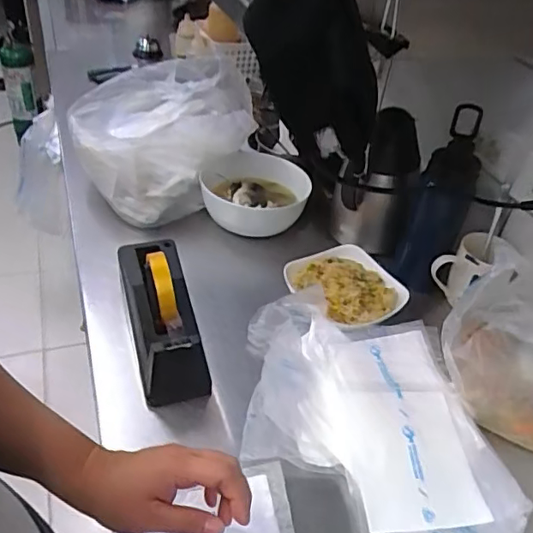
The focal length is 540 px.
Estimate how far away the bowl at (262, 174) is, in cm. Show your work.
Endpoints: (200, 187), (312, 187)
Actual span ~ 19.3 cm
Span in pixels = 312 - 200 = 112 px
Depth = focal length * actual span / span in pixels = 540 * 19.3 / 112 = 93.1 cm
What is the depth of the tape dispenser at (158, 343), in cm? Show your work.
Endpoints: (146, 242), (181, 402)
Actual span ~ 20.3 cm
Span in pixels = sqrt((181 - 146)**2 + (402 - 242)**2) = 164 px
Depth = focal length * actual span / span in pixels = 540 * 20.3 / 164 = 66.8 cm
